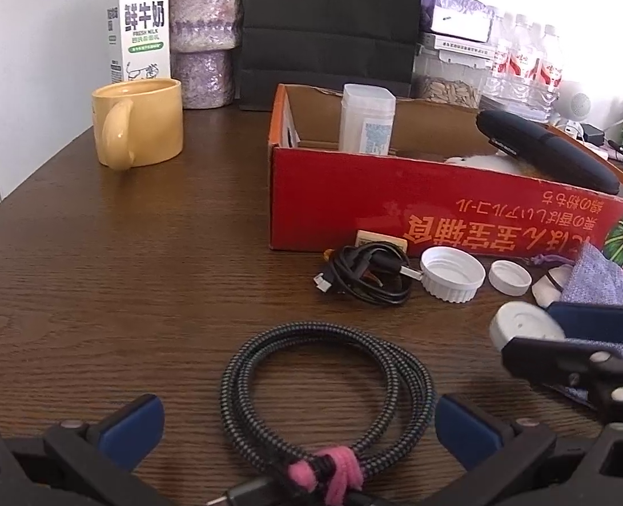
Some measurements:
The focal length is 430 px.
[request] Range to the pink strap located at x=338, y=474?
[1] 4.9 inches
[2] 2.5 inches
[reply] [1]
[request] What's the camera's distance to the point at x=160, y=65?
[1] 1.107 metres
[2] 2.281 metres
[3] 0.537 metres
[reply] [3]
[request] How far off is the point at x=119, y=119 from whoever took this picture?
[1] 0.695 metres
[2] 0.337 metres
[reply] [2]
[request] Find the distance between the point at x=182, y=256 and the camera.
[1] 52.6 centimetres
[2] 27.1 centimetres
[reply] [2]
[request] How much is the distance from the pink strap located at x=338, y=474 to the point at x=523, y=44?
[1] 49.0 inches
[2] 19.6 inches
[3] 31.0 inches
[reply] [3]
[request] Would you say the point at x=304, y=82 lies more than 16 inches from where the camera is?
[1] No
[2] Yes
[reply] [2]
